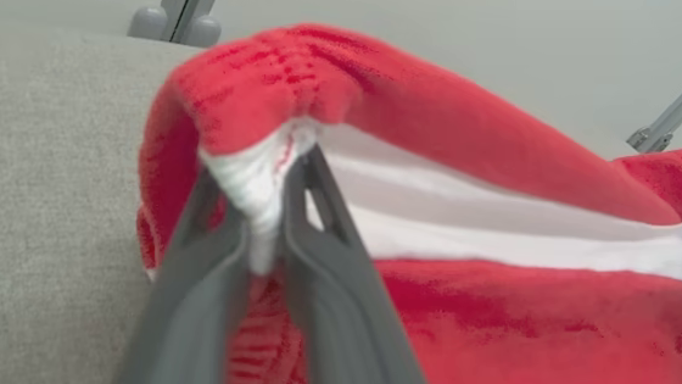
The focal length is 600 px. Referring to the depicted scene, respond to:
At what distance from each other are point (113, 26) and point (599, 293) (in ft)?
1.893

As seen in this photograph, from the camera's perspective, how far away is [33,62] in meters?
0.299

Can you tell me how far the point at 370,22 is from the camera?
0.788 metres

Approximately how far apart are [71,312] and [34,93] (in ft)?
0.420

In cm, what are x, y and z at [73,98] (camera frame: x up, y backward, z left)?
(4.7, -28.8, 13.6)

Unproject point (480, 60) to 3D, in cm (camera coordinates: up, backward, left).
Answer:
(20.8, -94.9, -21.9)

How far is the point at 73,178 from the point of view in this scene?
247mm

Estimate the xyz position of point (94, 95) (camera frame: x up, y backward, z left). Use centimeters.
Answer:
(4.9, -29.7, 12.9)

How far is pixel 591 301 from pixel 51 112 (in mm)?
246

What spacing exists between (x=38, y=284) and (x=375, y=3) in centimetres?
65.8

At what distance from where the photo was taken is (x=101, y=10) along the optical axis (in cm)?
61.8

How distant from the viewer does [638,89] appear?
1.205 m

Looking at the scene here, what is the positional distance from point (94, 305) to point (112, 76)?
157 millimetres

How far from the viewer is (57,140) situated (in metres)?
0.259

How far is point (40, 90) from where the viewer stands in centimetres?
28.1

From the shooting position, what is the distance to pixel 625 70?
113.7 cm

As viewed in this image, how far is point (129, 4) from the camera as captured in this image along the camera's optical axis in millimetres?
628
